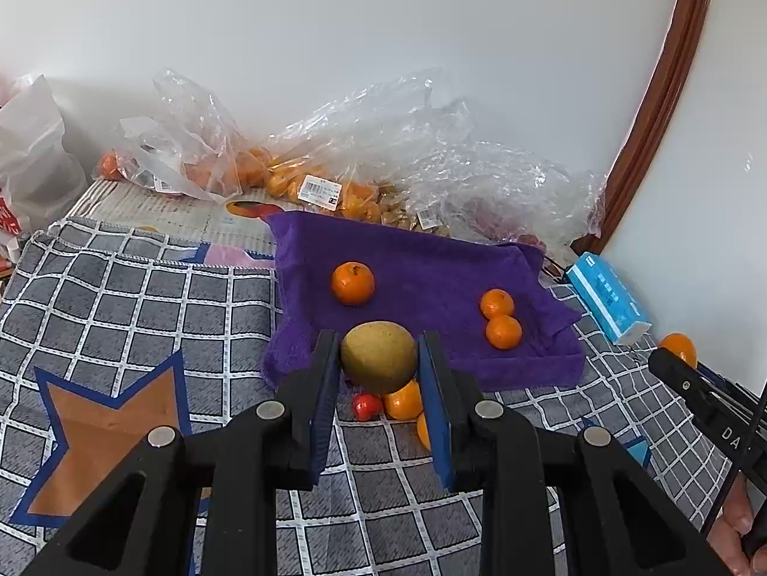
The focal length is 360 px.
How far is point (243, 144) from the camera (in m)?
0.48
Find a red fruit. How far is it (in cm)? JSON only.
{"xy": [365, 405], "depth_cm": 25.2}
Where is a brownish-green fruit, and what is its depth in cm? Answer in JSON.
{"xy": [378, 351], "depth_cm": 10.9}
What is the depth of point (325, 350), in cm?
10.4
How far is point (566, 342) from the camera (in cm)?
38.7
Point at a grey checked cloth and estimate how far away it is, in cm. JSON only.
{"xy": [96, 317], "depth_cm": 23.4}
